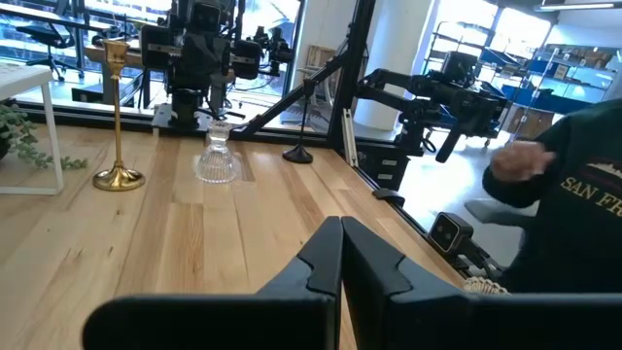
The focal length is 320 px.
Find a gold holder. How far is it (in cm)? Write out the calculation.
Pixel: (120, 179)
Edge pixels: (119, 41), (119, 191)
Size in pixels = 191 − 41 = 150 px
Physical size ≈ 20.1 cm
Distance = focal length × physical size / size in pixels = 320 × 20.1 / 150 = 42.9 cm
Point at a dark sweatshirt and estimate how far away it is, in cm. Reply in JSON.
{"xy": [569, 259], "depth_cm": 47.6}
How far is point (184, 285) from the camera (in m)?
0.31
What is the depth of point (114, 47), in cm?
39.5
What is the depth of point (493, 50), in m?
4.16
